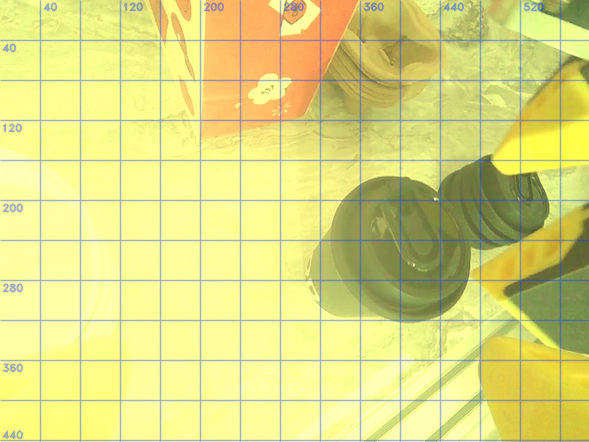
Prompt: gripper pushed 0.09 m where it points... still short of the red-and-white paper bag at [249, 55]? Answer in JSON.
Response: {"value": true}

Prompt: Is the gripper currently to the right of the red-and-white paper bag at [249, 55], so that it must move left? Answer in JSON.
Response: {"value": true}

